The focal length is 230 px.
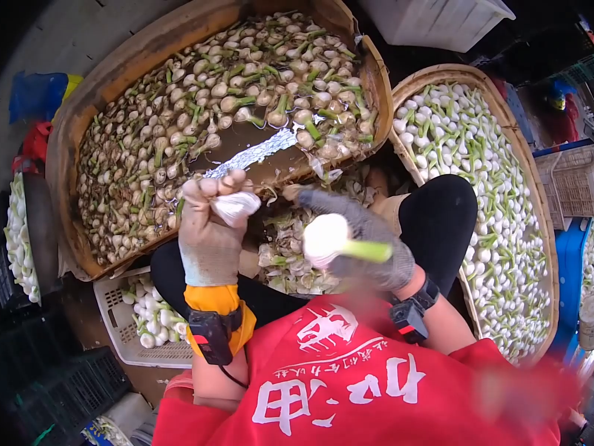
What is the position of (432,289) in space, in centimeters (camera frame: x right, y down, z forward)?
(17.4, 8.3, 24.7)

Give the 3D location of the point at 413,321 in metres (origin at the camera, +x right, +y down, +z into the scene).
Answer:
(0.135, 0.114, 0.224)

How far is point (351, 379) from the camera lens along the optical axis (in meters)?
0.188

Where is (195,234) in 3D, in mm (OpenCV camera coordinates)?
(-112, 11, 234)

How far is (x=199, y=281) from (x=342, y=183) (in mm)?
588

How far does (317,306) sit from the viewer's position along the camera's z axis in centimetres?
32.0

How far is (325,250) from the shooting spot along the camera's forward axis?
0.208 meters

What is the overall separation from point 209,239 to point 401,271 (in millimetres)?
218

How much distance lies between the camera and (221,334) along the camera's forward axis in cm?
22.2

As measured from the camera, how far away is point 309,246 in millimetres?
214

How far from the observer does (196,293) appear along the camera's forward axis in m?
0.242

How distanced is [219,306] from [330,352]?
14.2 centimetres

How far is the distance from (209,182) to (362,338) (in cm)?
25.0

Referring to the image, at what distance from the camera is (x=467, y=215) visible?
1.138ft

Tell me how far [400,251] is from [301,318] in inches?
6.46

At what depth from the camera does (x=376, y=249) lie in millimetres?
174

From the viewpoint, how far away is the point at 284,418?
14.4 cm
